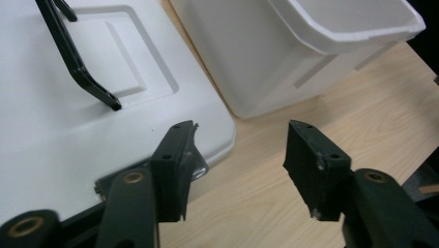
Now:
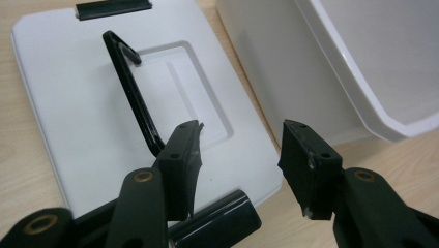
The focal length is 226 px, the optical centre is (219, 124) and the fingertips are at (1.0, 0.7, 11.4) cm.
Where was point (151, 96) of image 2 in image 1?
[87, 50]
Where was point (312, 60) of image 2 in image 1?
out of view
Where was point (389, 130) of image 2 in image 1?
[316, 32]
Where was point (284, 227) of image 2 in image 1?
[240, 191]
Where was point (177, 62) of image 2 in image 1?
[119, 25]
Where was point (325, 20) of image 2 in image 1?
out of view
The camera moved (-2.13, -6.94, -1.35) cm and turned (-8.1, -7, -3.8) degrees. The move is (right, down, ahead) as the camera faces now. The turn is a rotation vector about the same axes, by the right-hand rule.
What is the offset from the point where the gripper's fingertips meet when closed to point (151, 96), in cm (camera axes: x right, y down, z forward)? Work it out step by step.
In image 1: (87, 50)
Lens distortion: small
With the camera's turn undone = (87, 50) rotated by (8.1, 7, 3.8) degrees = (121, 11)
Shift in y = 11 − 96 = -85 px
Pixels from centre = 11 − 124 = -113 px
Depth = (focal length × move down − pixels from centre × move ahead) / shift = (226 × (-6.94) − (-113) × (-1.35)) / (-85) = (-1568.44 − 152.55) / (-85) = -1720.99 / (-85) = 20.2 cm
Right of the camera = (x − centre x) × depth / focal length = (151 − 219) × 20.2 / 226 = -6.1 cm
Down from the camera = (y − centre y) × depth / focal length = (96 − 124) × 20.2 / 226 = -2.5 cm
Offset = (right, down, depth) − fingertips = (-6.1, -2.5, 20.2) − (1.0, 0.7, 11.4) = (-7.1, -3.2, 8.8) cm
Would closing now pinch that exact spot? no
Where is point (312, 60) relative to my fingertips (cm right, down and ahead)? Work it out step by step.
In image 1: out of view, so can't triangulate
Estimated depth ≈ 16.6 cm
Right of the camera = (x − centre x) × depth / focal length = (312 − 219) × 16.6 / 226 = 6.8 cm
Down from the camera = (y − centre y) × depth / focal length = (60 − 124) × 16.6 / 226 = -4.7 cm
Offset = (right, down, depth) − fingertips = (6.8, -4.7, 16.6) − (1.0, 0.7, 11.4) = (5.8, -5.4, 5.2) cm
Would closing now pinch that exact spot? no
